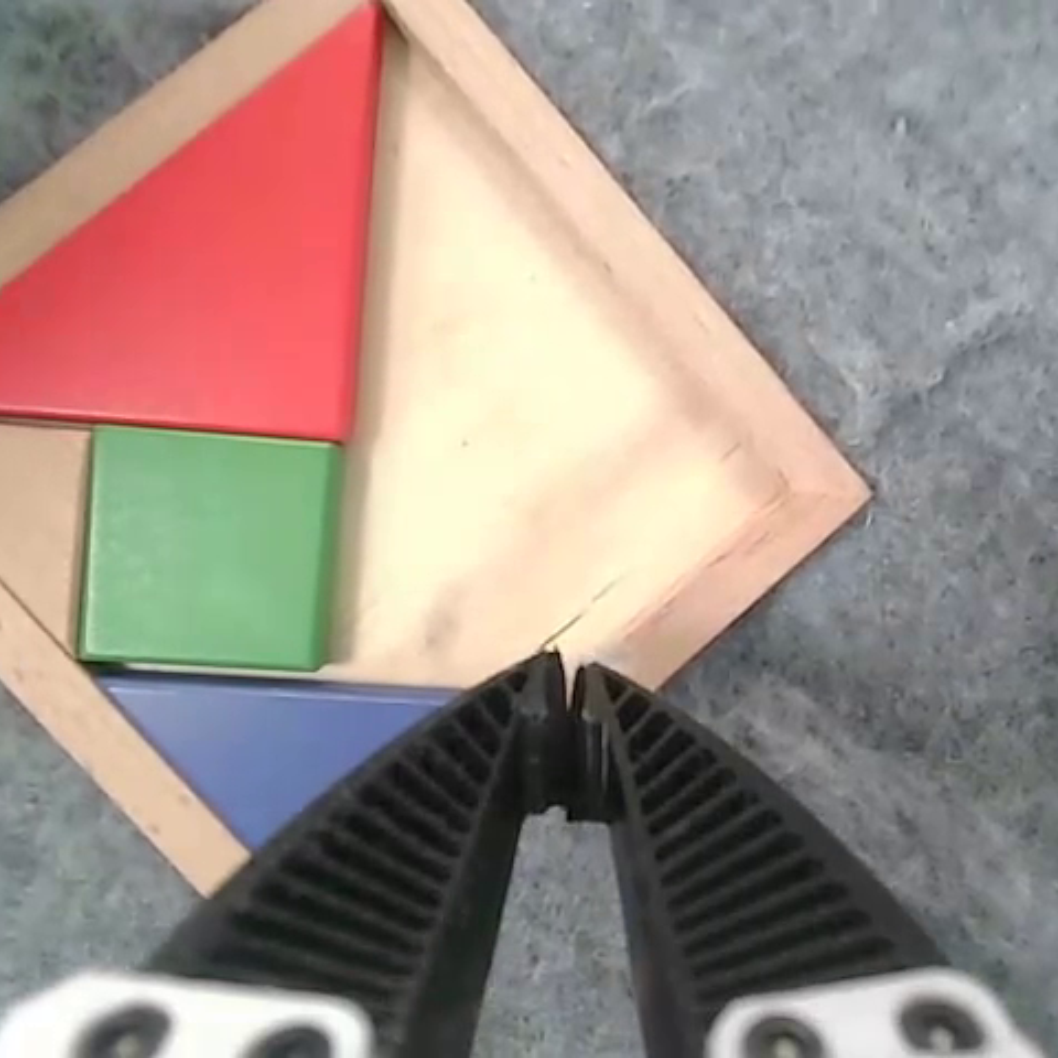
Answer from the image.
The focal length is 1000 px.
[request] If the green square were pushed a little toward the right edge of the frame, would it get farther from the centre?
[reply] no
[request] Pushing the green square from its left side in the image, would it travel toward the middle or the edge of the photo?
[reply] the middle
